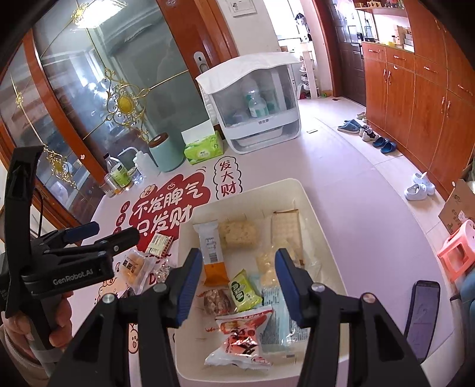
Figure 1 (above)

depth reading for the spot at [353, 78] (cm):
185.5
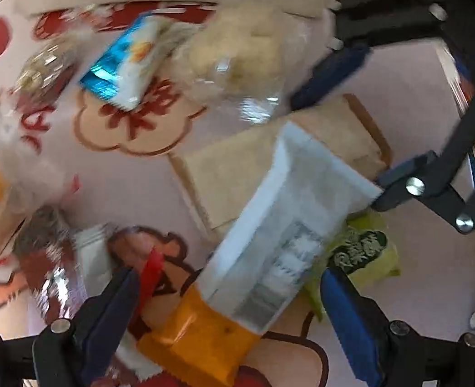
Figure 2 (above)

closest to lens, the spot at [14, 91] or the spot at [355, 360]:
spot at [355, 360]
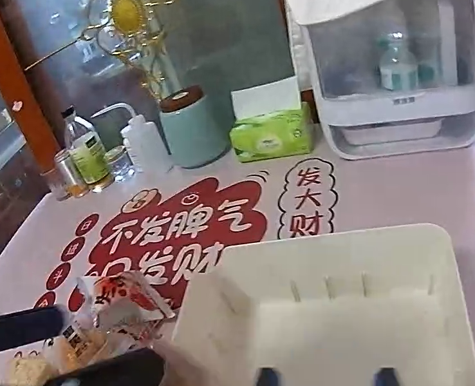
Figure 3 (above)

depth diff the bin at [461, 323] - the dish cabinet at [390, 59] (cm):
-26.2
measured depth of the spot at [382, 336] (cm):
33.5
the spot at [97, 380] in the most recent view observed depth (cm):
12.0
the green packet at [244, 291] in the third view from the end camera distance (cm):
27.7
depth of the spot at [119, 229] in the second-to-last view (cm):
14.9
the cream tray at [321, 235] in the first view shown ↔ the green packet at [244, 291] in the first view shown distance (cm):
15.4
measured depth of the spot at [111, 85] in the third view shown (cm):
82.4
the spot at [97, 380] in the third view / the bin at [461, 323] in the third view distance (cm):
25.6
